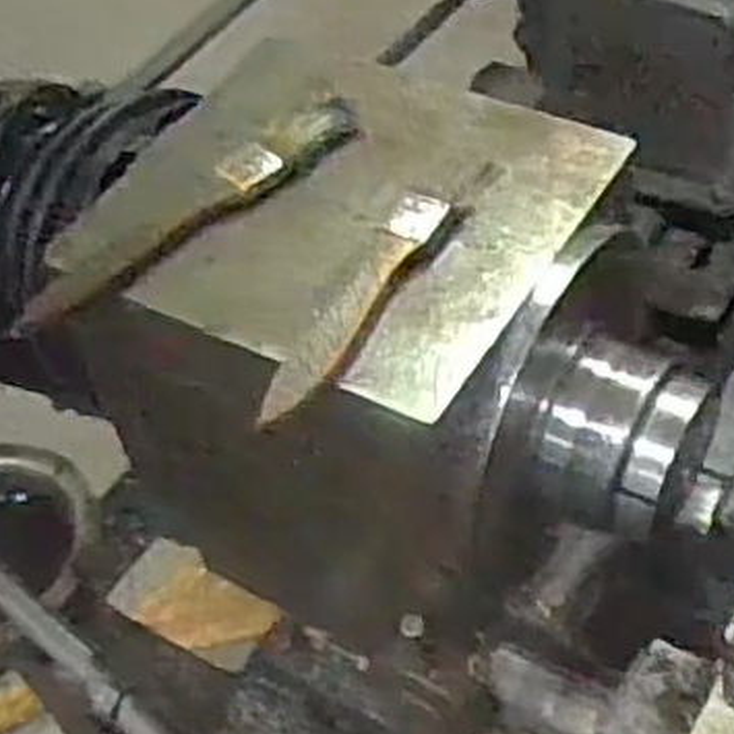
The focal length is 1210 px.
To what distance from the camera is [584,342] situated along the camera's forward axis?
1.514 feet

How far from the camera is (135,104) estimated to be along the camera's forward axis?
1.682ft

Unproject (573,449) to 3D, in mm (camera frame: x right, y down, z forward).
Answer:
(77, 31, 449)

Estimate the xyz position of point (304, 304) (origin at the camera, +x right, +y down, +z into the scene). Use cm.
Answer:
(-2.1, -2.1, 42.7)

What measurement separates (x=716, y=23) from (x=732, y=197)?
0.09 meters

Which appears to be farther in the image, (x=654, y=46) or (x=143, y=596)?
(x=143, y=596)

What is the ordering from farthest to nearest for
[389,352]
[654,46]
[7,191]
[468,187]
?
1. [654,46]
2. [7,191]
3. [468,187]
4. [389,352]

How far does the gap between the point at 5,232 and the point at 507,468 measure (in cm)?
25.4

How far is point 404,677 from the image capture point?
52.6 centimetres

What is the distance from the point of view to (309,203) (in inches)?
18.03

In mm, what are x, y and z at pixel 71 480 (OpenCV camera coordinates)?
(-177, 69, 731)

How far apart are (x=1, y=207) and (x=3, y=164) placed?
1.9 centimetres

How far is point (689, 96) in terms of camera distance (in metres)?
0.64

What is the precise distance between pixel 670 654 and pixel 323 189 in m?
0.24

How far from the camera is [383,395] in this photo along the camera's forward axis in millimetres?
399

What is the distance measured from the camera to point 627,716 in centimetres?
47.9

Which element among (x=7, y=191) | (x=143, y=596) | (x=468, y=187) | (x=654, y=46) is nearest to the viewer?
(x=468, y=187)

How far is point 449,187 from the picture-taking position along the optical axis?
45.3 centimetres

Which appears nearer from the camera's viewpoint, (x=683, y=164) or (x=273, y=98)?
(x=273, y=98)

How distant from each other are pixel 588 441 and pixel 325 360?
108mm

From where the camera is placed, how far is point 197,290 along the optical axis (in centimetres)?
44.1

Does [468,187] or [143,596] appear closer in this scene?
[468,187]

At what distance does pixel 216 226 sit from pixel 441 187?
85mm
